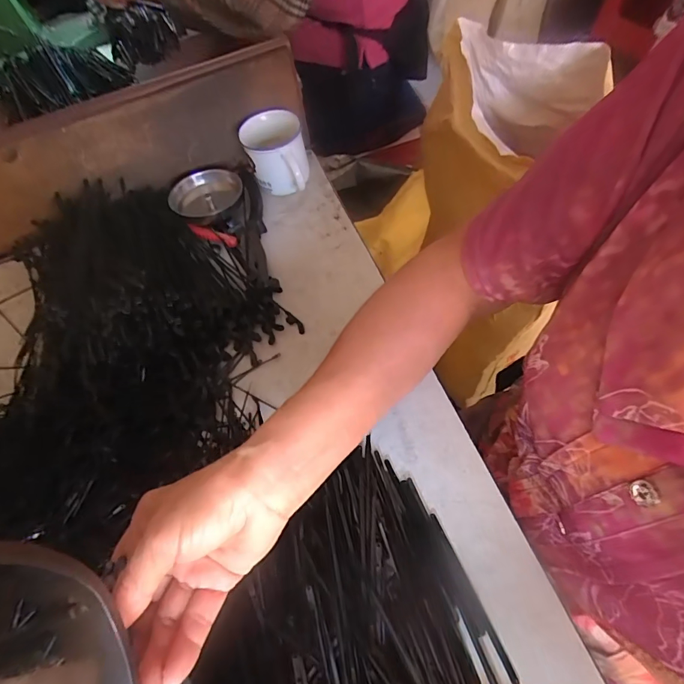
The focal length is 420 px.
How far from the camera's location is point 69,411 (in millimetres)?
336

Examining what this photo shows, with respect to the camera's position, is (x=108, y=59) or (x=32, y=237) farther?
(x=108, y=59)

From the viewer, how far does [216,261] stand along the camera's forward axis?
0.427 metres

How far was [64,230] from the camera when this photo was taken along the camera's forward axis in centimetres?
46.2

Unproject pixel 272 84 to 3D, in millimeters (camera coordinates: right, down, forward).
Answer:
(-76, -282, 460)

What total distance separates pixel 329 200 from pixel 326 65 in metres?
0.465

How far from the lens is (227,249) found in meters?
0.447

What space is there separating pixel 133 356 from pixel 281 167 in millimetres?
251

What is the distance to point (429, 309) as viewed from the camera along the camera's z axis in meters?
0.303

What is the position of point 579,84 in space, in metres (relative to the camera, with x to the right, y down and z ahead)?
(0.394, -0.428, 0.697)

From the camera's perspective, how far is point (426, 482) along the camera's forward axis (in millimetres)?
309

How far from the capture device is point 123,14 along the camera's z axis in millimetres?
764

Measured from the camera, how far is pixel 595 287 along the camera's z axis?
8.82 inches

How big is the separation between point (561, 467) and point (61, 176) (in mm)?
542

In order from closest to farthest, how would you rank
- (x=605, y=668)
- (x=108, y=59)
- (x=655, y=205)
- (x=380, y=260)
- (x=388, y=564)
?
(x=655, y=205) < (x=388, y=564) < (x=605, y=668) < (x=380, y=260) < (x=108, y=59)

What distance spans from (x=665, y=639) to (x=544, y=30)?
2789 millimetres

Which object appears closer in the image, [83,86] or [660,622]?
[660,622]

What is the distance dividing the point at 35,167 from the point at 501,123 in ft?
2.354

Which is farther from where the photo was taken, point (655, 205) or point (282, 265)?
point (282, 265)

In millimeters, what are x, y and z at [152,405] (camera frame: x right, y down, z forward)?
(-149, 50, 330)

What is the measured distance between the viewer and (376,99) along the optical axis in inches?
34.75

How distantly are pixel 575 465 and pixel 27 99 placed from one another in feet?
2.766

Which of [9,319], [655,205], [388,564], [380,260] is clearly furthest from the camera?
[380,260]
